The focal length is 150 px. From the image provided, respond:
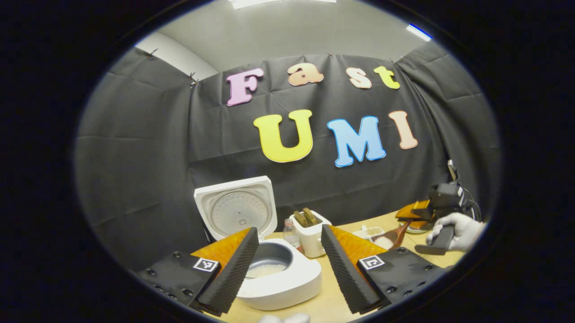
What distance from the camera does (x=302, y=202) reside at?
2.905 feet

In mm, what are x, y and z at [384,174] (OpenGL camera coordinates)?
(680, -86, -841)

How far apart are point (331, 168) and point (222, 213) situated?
68.9cm

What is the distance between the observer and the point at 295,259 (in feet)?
1.16

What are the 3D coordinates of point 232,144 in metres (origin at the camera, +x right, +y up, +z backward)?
(-0.364, 0.146, -0.898)

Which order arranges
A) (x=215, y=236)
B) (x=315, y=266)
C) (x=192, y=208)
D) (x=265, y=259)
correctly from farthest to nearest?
(x=192, y=208) → (x=265, y=259) → (x=215, y=236) → (x=315, y=266)

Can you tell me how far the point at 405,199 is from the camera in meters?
0.81

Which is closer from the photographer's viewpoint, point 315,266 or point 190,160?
point 315,266

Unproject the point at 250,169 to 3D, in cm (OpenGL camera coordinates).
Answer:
(-23.4, -4.6, -89.3)

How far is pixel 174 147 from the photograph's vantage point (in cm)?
76.2

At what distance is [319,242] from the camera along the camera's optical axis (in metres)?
0.50

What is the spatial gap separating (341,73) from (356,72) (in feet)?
0.53

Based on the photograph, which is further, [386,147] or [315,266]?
[386,147]

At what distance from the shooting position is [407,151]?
0.81m

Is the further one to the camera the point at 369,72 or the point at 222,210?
the point at 369,72

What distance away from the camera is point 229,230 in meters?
0.46

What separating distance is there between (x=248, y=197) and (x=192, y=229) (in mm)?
690

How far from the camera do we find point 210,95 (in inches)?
36.46

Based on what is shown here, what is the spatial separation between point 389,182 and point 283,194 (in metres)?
0.76

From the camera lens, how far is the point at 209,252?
8.1 centimetres

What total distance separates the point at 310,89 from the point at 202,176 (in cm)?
103.6

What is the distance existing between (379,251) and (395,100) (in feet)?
4.29

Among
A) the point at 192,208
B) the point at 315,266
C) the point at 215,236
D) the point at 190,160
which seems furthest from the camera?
the point at 190,160
